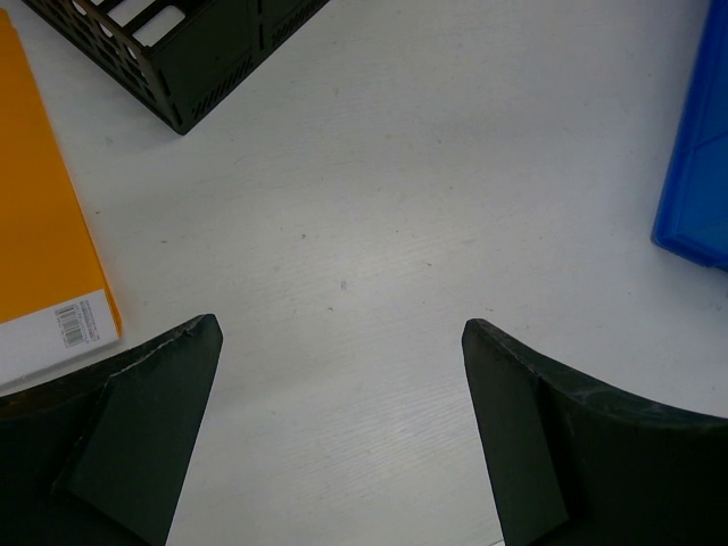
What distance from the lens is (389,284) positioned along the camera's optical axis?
32.6 cm

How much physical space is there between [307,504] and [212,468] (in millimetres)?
67

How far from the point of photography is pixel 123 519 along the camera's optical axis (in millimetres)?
92

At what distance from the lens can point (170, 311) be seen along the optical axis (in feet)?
0.972

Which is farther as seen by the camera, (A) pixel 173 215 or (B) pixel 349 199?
(B) pixel 349 199

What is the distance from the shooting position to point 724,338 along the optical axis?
0.368 metres

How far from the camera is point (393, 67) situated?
356 mm

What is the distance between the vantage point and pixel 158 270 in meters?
0.299

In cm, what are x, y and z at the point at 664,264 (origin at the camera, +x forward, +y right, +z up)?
(37.0, 25.9, 1.1)

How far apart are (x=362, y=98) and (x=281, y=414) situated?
0.242 metres

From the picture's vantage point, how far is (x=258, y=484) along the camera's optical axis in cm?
28.9

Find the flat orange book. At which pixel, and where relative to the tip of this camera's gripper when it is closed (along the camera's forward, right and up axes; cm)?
(33, 193), offset (13.9, -20.5, 7.1)

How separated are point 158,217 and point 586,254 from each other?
327mm

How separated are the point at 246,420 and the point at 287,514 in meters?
0.066

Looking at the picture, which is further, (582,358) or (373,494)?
(582,358)

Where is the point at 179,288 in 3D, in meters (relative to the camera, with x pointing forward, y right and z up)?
(0.300, -0.119, -0.007)

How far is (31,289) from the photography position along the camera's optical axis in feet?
0.905

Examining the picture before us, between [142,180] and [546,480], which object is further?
[142,180]
